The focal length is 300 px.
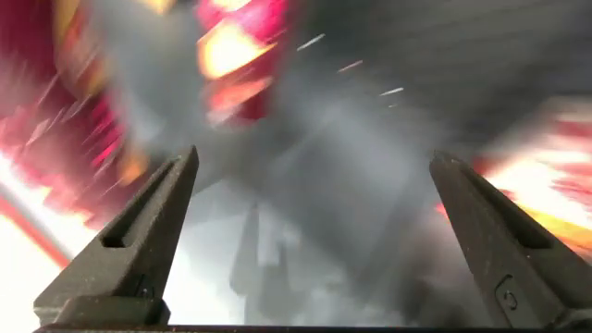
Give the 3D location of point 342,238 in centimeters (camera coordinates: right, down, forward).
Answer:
(4.8, 7.1, 29.5)

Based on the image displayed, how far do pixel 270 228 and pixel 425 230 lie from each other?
0.165 metres

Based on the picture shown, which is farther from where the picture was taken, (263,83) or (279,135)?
(279,135)

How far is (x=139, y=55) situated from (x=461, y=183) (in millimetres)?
376

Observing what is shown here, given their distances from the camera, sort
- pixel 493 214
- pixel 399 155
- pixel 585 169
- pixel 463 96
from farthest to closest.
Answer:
pixel 399 155
pixel 463 96
pixel 585 169
pixel 493 214

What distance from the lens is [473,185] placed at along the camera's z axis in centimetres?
9.7

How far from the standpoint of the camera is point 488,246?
85 millimetres

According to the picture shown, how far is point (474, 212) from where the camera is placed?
0.092 m

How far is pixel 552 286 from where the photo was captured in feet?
0.215

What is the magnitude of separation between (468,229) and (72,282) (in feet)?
0.352

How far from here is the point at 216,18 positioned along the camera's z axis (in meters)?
0.220

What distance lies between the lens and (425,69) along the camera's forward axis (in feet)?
1.013

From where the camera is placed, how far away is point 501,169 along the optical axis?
27.4 centimetres

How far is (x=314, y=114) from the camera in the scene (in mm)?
370

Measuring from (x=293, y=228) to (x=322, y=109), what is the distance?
0.161 meters

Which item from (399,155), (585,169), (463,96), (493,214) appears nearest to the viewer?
(493,214)

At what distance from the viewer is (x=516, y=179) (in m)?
0.273

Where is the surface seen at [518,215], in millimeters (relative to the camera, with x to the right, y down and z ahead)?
(63, 14, 84)

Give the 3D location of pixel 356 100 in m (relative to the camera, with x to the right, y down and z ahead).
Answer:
(0.077, -0.080, 0.371)

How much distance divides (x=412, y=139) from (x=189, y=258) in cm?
28.4

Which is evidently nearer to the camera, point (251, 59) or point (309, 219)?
point (251, 59)

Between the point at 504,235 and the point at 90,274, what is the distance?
0.101 meters

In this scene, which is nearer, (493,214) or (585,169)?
(493,214)
